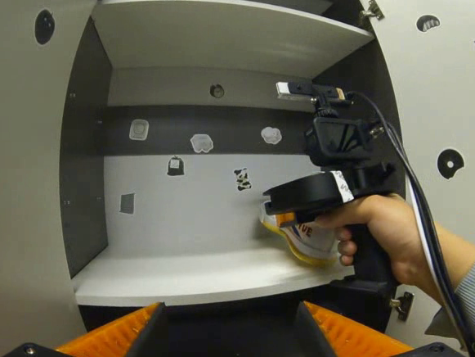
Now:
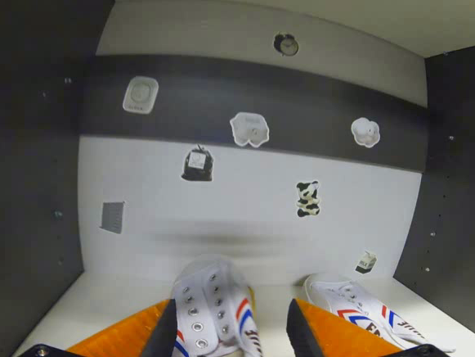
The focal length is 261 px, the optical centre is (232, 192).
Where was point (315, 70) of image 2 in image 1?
[235, 104]
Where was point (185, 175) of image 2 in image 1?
[168, 173]
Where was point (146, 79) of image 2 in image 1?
[141, 120]
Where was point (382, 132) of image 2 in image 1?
[282, 133]
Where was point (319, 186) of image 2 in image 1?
[247, 170]
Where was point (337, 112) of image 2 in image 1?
[252, 126]
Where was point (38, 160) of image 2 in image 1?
[90, 163]
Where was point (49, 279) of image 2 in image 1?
[93, 236]
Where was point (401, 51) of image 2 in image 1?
[293, 80]
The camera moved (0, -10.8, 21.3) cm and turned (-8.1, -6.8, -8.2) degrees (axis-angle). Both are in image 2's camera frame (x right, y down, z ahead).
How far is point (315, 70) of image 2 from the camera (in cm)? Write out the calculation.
Match in image 1: (235, 104)
Lens distortion: too large to triangulate
Estimated depth ≈ 28.0 cm
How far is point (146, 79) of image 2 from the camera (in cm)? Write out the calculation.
Match in image 1: (141, 120)
Lens distortion: too large to triangulate
Estimated depth ≈ 26.2 cm
